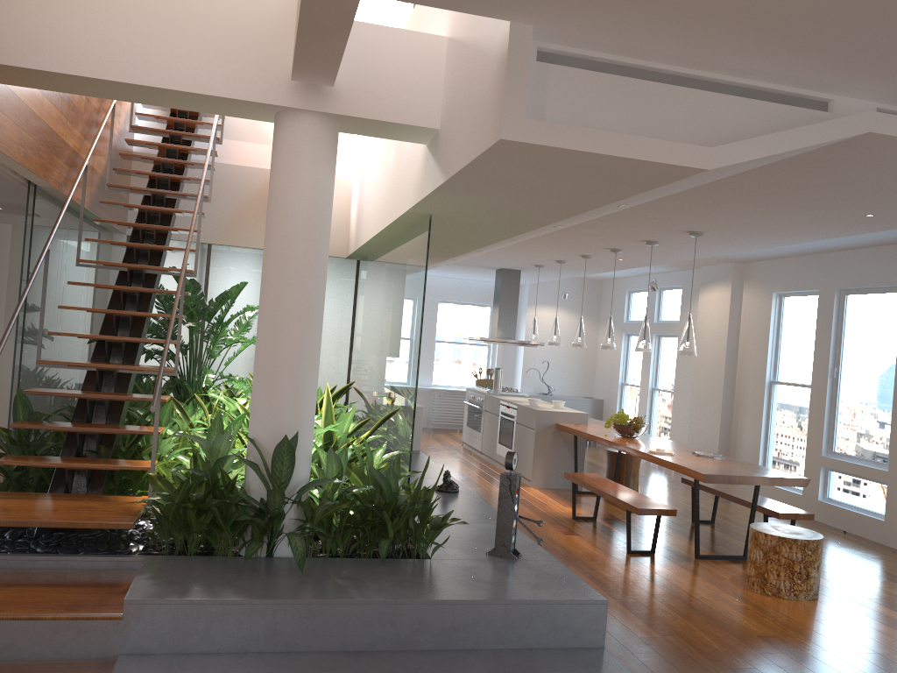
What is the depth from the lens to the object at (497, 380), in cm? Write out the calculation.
Edges: (498, 367), (496, 394)
Actual size across the line of sight ~ 35.8 cm
Size in pixels = sqrt((498 - 496)**2 + (394 - 367)**2) = 27 px
Focal length ~ 780 px
Distance from the camera = focal length * actual size / size in pixels = 780 * 35.8 / 27 = 1034.2 cm
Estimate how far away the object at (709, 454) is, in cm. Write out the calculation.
Edges: (693, 452), (722, 456)
Actual size across the line of sight ~ 24.9 cm
Size in pixels = sqrt((722 - 693)**2 + (456 - 452)**2) = 29 px
Distance from the camera = focal length * actual size / size in pixels = 780 * 24.9 / 29 = 669.7 cm
